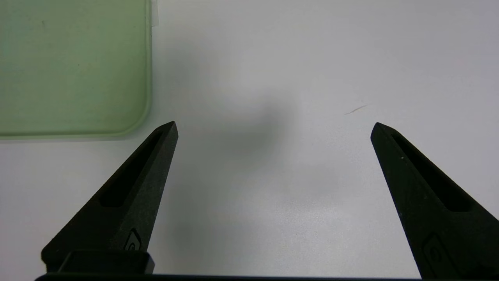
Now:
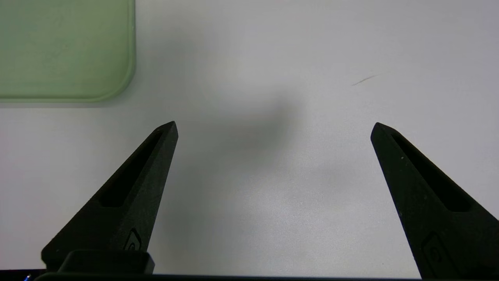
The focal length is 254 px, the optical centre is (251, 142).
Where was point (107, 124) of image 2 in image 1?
[126, 155]
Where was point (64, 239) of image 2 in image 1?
on the gripper
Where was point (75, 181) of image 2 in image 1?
hidden
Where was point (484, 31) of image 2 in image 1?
[462, 64]
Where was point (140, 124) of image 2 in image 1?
hidden
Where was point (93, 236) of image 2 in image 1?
on the gripper
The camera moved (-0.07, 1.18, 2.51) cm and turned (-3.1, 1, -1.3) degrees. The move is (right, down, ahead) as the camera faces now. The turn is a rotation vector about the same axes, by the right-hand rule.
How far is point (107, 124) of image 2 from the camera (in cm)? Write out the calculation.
Match in image 1: (126, 155)
Lens distortion: small
With the camera's turn undone = (126, 155) rotated by (3.1, -1, 1.3) degrees = (120, 138)
Shift in y = 138 - 124 = 14 px
Pixels from centre = 138 - 142 = -4 px
Depth = (focal length * move down - pixels from centre * move ahead) / shift = (254 * 1.18 - (-4) * 2.51) / 14 = (299.72 - (-10.04)) / 14 = 309.76 / 14 = 22.1 cm
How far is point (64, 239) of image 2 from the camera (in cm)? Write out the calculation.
Match in image 1: it moves with the camera, so can't triangulate
Estimated depth ≈ 6.3 cm
